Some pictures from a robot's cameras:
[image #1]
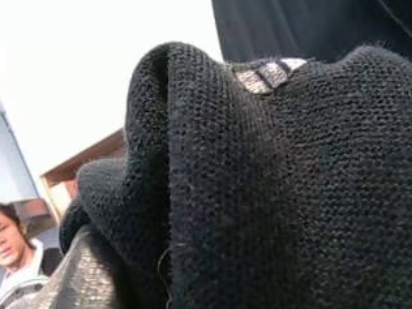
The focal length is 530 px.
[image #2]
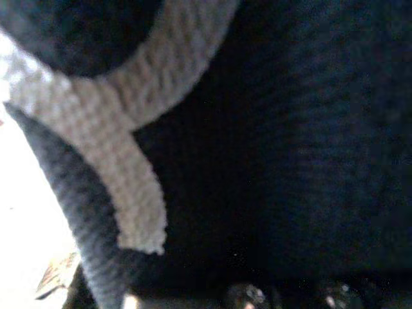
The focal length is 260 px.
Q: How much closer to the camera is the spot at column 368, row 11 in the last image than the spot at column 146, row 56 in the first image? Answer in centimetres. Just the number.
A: 2.9
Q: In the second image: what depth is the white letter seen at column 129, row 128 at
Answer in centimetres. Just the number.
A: 6.3
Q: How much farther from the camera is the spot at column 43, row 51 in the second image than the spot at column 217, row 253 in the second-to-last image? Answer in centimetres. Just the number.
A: 2.1
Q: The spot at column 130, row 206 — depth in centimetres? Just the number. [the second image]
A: 6.8
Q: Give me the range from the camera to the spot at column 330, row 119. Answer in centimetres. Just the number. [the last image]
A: 5.7
